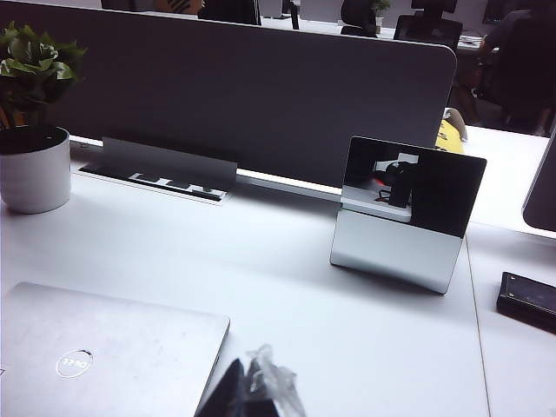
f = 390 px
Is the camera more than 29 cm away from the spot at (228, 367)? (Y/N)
Y

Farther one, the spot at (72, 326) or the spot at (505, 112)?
the spot at (505, 112)

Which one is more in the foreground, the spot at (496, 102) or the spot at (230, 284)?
the spot at (230, 284)

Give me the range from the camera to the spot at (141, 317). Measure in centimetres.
55.0 cm

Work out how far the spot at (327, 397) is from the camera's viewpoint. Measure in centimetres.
48.1 cm

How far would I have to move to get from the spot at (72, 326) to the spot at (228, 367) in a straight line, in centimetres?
21.6 cm

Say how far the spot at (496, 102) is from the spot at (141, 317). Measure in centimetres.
359.7 cm

